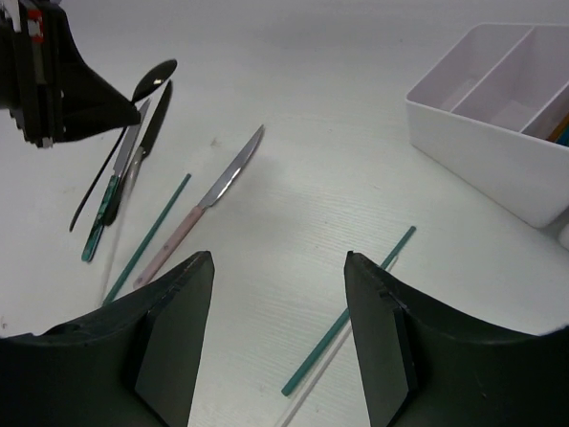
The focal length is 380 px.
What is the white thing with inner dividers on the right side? A divided container
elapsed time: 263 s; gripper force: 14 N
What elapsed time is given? 263 s
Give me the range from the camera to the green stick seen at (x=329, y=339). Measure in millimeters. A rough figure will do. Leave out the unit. 334
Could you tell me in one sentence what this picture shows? Black gripper fingers reach over a pale surface scattered with knives, a dark spoon and thin sticks, with a white divided container at the right and another black gripper at the upper left.
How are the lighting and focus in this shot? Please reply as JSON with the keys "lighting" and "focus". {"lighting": "soft and fairly even", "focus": "mostly clear, slightly soft"}
